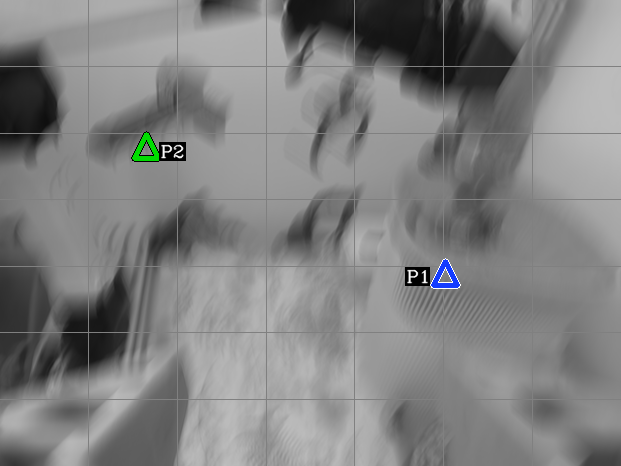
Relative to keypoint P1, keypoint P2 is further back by 313 mm.
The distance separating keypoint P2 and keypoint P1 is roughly 578 mm.
